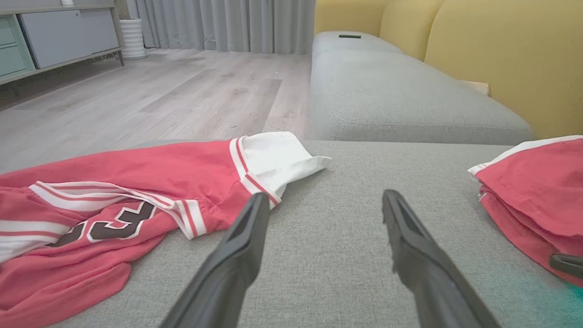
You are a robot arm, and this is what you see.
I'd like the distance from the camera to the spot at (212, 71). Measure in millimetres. Roughly 2703 mm.
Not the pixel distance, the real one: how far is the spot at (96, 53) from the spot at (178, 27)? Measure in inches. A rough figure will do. Roughly 58 in.
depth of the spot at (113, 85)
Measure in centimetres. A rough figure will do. Roughly 222 cm.
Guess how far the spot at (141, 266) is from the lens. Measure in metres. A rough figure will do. Roughly 0.25 m.
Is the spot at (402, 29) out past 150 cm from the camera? Yep.
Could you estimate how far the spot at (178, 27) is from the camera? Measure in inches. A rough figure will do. Roughly 147 in.
